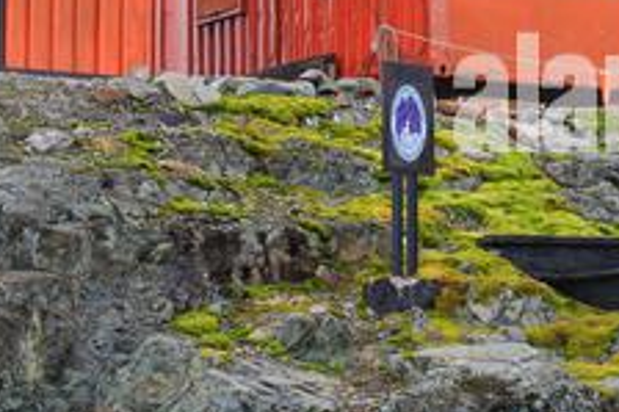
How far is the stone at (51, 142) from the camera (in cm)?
2063.3
